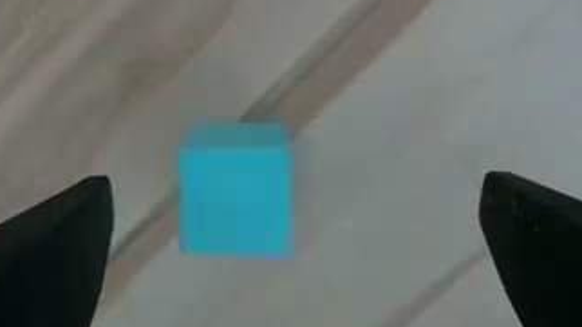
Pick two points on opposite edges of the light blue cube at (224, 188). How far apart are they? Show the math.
Real span: about 3.0 cm
Edges: (178, 188), (293, 188)
Span in pixels = 293 - 178 = 115 px
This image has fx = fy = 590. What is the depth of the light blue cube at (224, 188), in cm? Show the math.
Distance from the camera = focal length * real span / span in pixels = 590 * 3.0 / 115 = 15.4 cm
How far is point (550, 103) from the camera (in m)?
0.178
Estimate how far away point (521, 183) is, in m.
0.099
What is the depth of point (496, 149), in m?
0.181
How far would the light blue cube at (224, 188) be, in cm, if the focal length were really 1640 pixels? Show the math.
Distance from the camera = focal length * real span / span in pixels = 1640 * 3.0 / 115 = 42.8 cm
